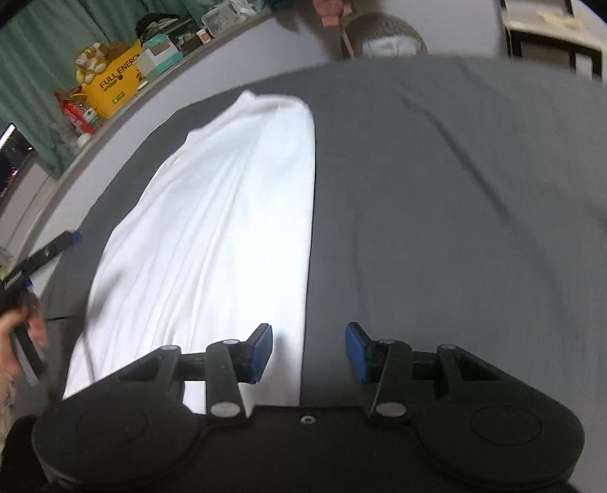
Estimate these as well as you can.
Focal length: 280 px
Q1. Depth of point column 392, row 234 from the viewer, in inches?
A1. 9.2 inches

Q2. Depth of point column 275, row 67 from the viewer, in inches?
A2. 44.3 inches

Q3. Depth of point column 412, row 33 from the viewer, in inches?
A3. 43.2 inches

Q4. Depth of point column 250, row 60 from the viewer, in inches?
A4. 39.5 inches

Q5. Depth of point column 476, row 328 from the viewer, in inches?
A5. 6.7 inches

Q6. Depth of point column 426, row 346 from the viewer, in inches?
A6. 7.0 inches

